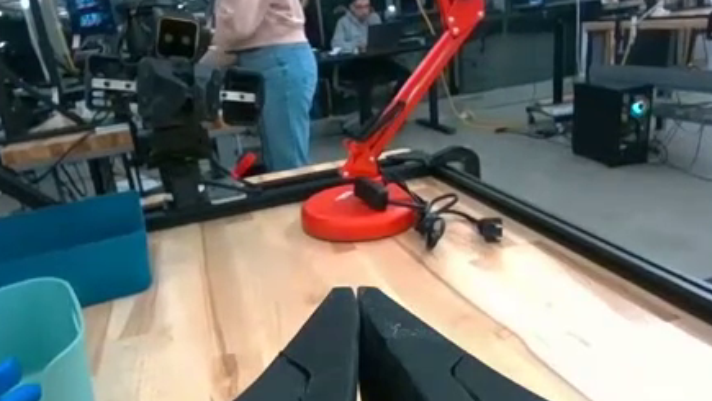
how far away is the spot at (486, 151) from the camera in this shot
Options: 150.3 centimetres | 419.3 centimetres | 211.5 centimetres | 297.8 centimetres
419.3 centimetres
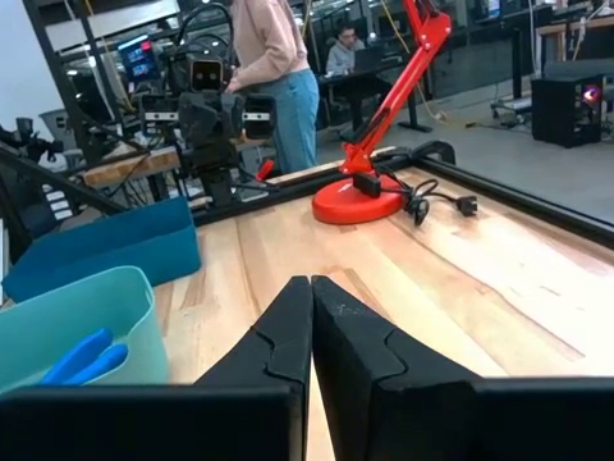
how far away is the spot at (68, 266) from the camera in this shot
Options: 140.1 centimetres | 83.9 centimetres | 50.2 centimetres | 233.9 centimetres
50.2 centimetres
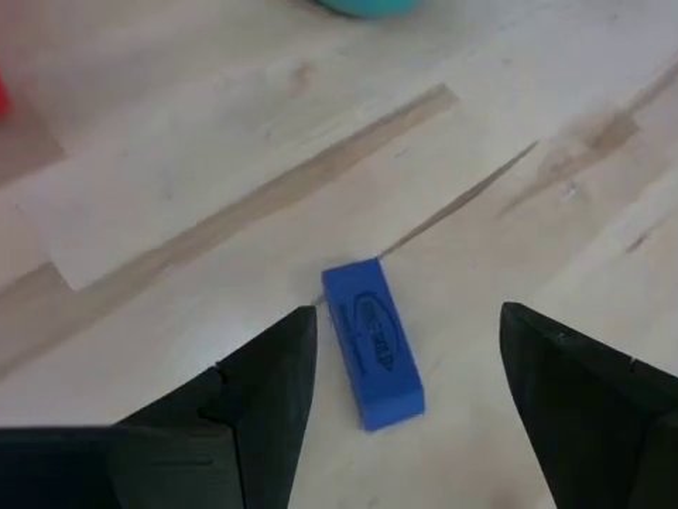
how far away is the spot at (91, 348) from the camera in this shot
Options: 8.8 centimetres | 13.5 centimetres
13.5 centimetres
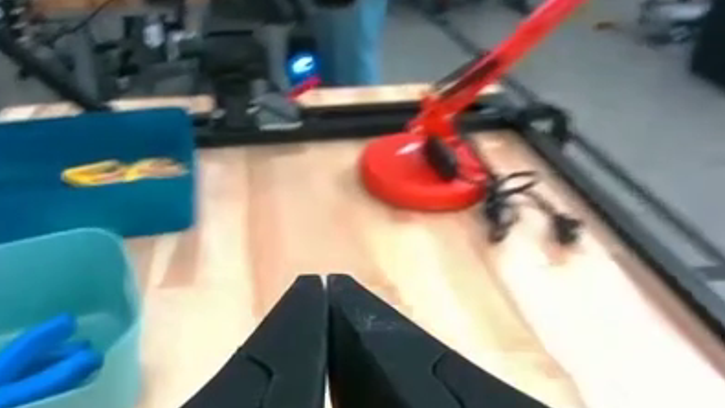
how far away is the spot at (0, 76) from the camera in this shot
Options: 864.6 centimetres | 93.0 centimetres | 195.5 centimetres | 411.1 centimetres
195.5 centimetres
